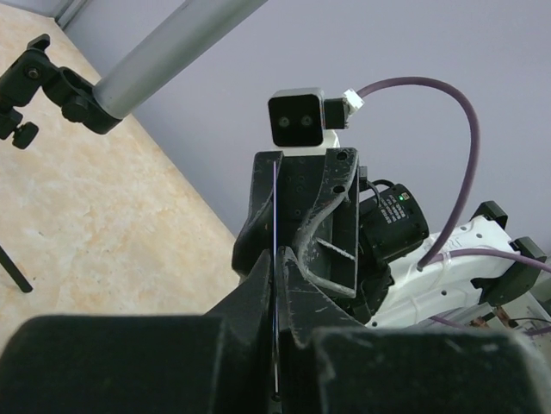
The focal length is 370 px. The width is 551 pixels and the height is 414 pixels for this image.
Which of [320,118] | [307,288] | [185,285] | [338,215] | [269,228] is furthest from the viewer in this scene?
[185,285]

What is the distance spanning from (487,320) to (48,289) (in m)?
0.706

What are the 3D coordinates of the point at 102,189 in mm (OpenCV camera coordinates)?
(-254, -26, 546)

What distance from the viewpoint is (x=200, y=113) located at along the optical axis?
784 mm

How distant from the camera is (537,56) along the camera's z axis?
2.092ft

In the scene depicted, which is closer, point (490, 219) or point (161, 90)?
point (490, 219)

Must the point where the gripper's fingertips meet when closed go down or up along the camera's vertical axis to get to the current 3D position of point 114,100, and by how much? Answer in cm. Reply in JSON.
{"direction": "up", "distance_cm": 9.8}

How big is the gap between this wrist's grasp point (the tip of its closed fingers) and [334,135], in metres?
0.169

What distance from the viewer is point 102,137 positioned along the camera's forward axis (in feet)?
2.052

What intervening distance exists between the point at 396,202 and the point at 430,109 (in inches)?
17.58

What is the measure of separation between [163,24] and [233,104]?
515 millimetres

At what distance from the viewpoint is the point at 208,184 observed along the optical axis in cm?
82.0

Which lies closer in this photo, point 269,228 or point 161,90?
point 269,228

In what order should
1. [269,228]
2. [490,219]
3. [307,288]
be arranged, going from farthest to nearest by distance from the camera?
[490,219], [269,228], [307,288]

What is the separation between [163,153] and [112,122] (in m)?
0.485

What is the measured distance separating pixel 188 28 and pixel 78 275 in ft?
1.013

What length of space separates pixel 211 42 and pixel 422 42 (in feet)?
1.793

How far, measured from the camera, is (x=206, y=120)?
0.786 m

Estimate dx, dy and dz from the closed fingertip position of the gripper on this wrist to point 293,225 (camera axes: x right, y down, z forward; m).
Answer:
(0.011, -0.007, 0.100)

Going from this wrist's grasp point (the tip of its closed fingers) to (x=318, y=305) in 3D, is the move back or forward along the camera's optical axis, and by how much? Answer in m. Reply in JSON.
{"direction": "back", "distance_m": 0.061}

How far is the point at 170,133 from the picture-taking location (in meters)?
0.805

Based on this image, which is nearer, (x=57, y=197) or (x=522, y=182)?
(x=57, y=197)

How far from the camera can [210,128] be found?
788 mm

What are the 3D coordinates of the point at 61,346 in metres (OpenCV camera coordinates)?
(-0.019, 0.013, 0.033)

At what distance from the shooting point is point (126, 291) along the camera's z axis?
1.520 ft

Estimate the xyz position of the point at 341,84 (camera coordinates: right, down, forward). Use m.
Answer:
(0.127, -0.235, 0.716)

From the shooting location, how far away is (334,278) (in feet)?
0.757
